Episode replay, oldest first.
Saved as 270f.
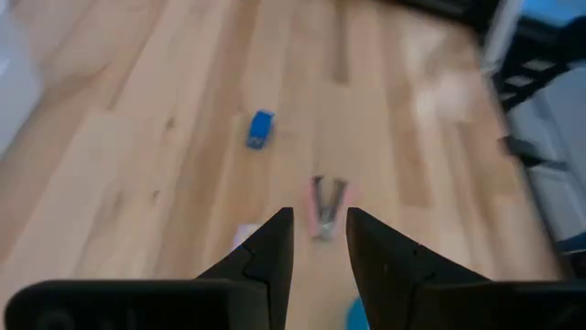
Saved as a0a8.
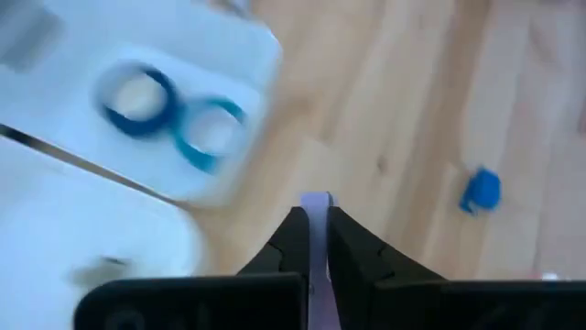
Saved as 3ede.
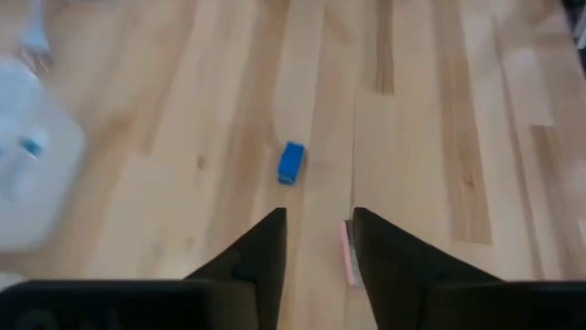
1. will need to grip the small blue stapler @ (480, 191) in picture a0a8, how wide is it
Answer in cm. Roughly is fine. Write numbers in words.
Three centimetres.
